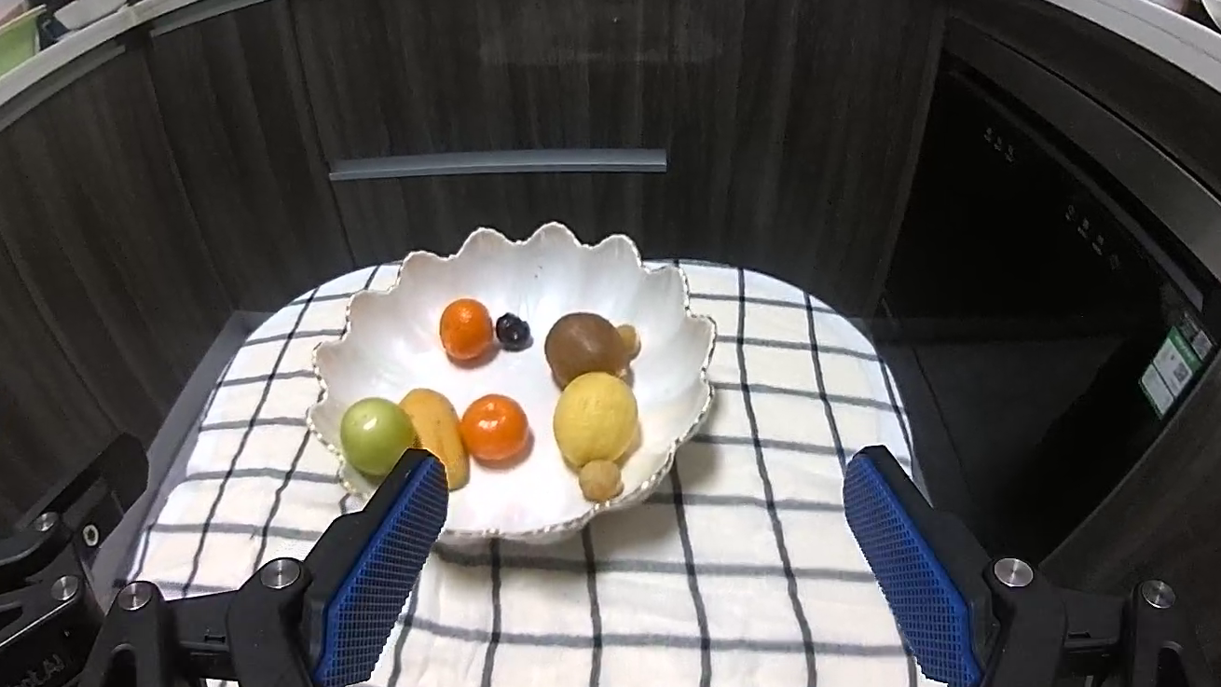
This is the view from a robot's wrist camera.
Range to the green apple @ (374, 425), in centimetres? 31.2cm
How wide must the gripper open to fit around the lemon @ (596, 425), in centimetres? 5.4cm
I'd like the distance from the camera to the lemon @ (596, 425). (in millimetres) 347mm
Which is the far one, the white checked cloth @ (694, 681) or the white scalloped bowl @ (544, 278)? The white scalloped bowl
